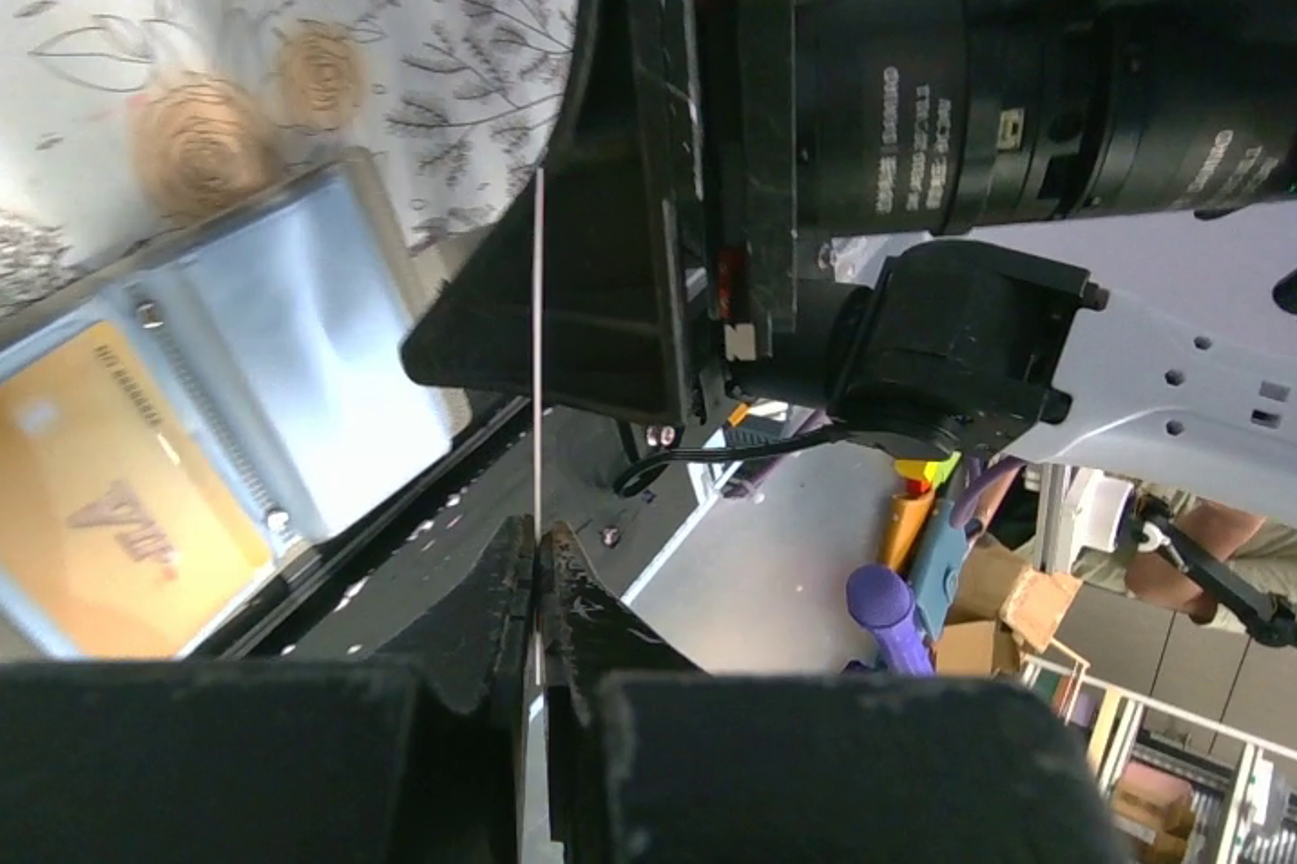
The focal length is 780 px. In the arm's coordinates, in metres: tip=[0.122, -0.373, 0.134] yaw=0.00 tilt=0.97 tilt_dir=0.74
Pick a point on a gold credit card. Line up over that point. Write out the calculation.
Gold credit card: pixel (64, 470)
Going straight down, the gripper lands at: (233, 422)
Error right in the picture ≈ -0.049 m
Error up in the picture ≈ -0.001 m
Picture right, in the arm's axes = (cos(yaw), sin(yaw)) = (cos(0.00), sin(0.00)) = (1.000, 0.000)
Picture up, in the arm's axes = (-sin(yaw), cos(yaw)) = (0.000, 1.000)
Move = error right · picture right + error up · picture up = -0.049 · (1.000, 0.000) + (-0.001) · (0.000, 1.000) = (-0.049, -0.001) m
Goal = tip + move = (0.122, -0.373) + (-0.049, -0.001) = (0.073, -0.374) m
Length of the move = √((-0.049)² + (-0.001)²) = 0.049 m
Already lined up (within 0.02 m)? 0.049 ≥ 0.02, so no
